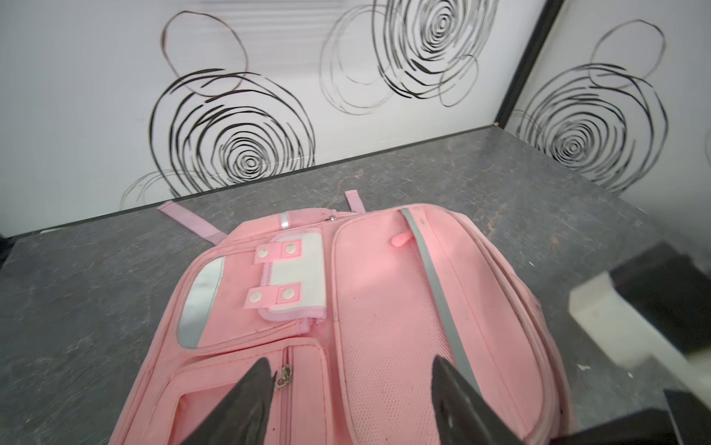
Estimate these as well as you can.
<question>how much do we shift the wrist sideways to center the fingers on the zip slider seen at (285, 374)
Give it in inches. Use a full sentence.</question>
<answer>Laterally, the zip slider seen at (285, 374) lies away from the gripper tips by 2.2 inches left.</answer>
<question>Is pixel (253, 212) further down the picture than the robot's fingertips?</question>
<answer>No.</answer>
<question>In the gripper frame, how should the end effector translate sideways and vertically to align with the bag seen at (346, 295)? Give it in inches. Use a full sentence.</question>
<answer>The in-plane displacement from the gripper axis to the bag seen at (346, 295) amounts to 0.2 inches left and 3.1 inches down.</answer>
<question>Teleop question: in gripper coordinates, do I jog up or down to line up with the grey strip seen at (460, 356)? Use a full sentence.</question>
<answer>In the end effector's frame, pointing straight at the grey strip seen at (460, 356) requires the gripper to move down.</answer>
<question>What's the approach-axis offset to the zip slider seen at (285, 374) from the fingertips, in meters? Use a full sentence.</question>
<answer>In the pointing direction, the distance still to close between the jaws and the zip slider seen at (285, 374) is 0.072 meters.</answer>
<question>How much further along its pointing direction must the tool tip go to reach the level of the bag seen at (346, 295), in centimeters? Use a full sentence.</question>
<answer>Projected onto the approach axis, the distance from the fingertips to the bag seen at (346, 295) comes to 13.0 centimeters.</answer>
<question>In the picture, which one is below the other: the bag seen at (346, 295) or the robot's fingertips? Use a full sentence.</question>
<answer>In the picture, the robot's fingertips are below the bag seen at (346, 295).</answer>
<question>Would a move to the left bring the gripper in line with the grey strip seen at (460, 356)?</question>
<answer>No.</answer>
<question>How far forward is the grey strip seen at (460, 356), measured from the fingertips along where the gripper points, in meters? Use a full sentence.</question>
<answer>In the gripper's forward direction, the gap from the tips to the grey strip seen at (460, 356) measures 0.065 meters.</answer>
